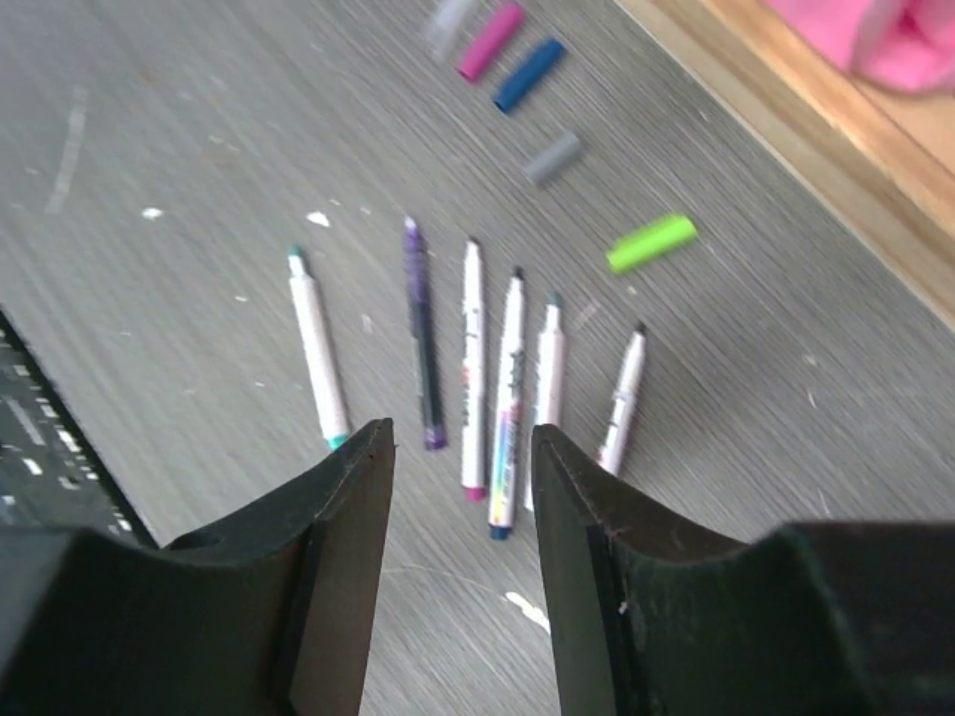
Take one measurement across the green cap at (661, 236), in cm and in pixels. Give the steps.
Physical size ≈ 4.1 cm
Endpoints: (608, 263), (690, 222)
Size in the image = √((690 − 608)² + (263 − 222)²) = 92 px
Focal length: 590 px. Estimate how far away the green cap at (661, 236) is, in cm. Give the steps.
Depth = focal length × physical size ÷ size in the image = 590 × 4.1 ÷ 92 = 26.3 cm
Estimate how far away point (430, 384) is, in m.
0.30
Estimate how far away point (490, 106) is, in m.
0.30
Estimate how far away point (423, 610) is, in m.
0.30
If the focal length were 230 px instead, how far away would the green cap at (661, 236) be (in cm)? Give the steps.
Depth = focal length × physical size ÷ size in the image = 230 × 4.1 ÷ 92 = 10.2 cm
